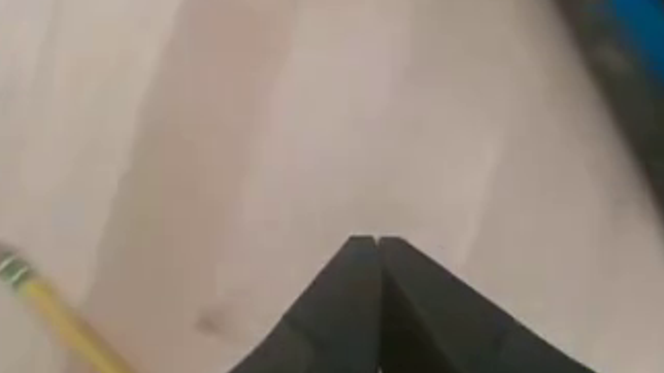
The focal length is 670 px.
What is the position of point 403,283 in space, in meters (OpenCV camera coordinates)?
(0.009, 0.013, 0.090)

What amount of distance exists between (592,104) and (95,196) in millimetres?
200

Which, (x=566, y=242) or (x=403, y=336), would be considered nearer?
(x=403, y=336)

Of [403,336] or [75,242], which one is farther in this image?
[75,242]

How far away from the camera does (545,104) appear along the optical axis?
26.5cm

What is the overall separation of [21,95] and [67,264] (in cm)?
7.1

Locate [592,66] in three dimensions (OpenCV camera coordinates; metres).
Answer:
(0.100, -0.046, 0.260)

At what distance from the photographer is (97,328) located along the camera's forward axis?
10.37 inches

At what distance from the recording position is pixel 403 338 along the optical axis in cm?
8.5

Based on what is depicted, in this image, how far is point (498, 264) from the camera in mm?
263

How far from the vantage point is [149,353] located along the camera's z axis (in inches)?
10.34

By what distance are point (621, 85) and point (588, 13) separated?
29mm

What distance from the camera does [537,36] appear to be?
0.266 metres

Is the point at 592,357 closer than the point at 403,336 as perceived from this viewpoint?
No

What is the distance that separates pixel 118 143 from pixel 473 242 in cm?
14.5

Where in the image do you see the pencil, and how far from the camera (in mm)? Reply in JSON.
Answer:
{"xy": [71, 326], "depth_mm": 264}

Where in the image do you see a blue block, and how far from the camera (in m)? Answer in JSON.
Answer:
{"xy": [650, 25], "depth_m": 0.242}

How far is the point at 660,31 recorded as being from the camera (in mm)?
242

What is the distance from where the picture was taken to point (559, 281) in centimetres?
26.2
